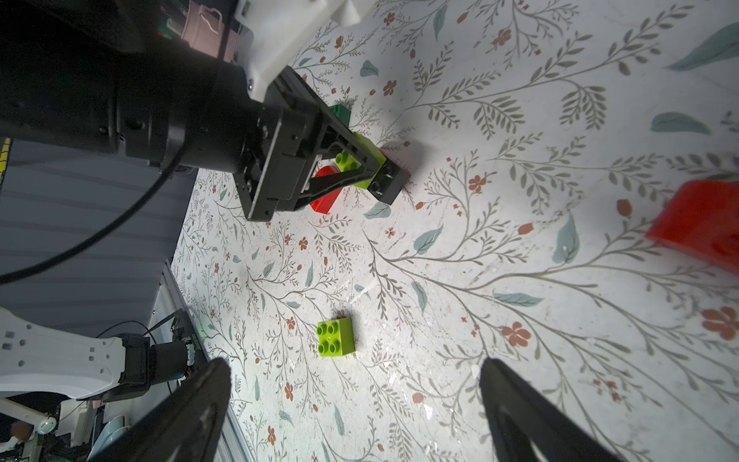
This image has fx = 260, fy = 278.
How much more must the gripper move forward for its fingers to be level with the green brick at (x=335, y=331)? 4.9 in
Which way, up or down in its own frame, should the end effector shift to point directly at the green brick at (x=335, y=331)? down
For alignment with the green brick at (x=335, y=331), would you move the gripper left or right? left
